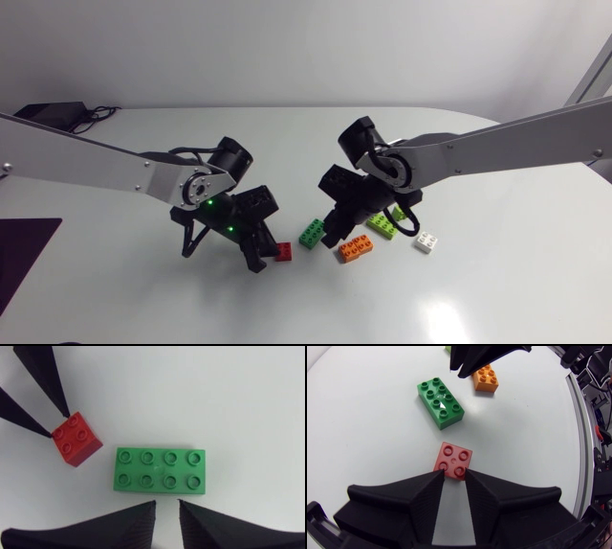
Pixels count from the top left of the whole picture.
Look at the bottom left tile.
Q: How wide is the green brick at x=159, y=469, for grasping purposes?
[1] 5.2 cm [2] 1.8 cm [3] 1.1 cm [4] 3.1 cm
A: [4] 3.1 cm
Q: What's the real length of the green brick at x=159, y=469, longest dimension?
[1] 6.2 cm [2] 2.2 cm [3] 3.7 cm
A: [1] 6.2 cm
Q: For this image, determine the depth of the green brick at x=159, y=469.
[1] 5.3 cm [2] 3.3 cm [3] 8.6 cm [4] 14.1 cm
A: [4] 14.1 cm
